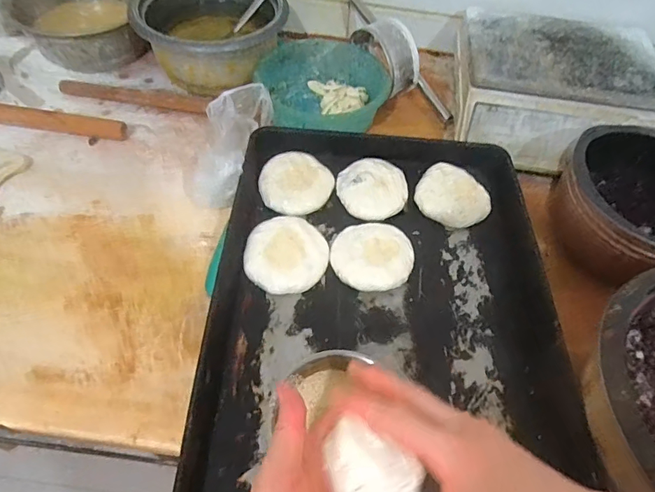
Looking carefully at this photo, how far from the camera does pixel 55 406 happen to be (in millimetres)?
529

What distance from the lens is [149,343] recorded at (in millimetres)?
573

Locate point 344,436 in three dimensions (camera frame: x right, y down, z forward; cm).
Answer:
(1.1, 12.4, 30.1)

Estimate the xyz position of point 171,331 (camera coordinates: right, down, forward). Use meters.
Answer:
(-0.193, 0.106, 0.582)

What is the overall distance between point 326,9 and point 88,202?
1.897ft

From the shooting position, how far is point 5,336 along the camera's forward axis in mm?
584

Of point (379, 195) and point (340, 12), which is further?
point (340, 12)

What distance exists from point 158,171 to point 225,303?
292 millimetres

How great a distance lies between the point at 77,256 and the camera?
652 millimetres

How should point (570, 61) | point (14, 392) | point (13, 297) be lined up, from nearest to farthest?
point (14, 392)
point (13, 297)
point (570, 61)

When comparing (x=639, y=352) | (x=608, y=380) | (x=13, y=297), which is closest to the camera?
(x=608, y=380)

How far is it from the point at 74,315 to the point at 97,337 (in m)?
0.05

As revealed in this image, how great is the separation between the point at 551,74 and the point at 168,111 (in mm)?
640

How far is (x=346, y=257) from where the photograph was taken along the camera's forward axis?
2.020ft

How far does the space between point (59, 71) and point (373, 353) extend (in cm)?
77.6

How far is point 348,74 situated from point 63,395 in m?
0.67

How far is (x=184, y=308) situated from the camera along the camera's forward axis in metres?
0.60

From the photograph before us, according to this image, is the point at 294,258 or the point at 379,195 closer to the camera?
the point at 294,258

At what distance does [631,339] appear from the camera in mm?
504

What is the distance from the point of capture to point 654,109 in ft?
2.25

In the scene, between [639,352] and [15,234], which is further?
[15,234]

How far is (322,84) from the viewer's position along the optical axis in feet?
2.84

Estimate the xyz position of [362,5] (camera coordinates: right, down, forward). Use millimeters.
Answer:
(65, -445, 849)
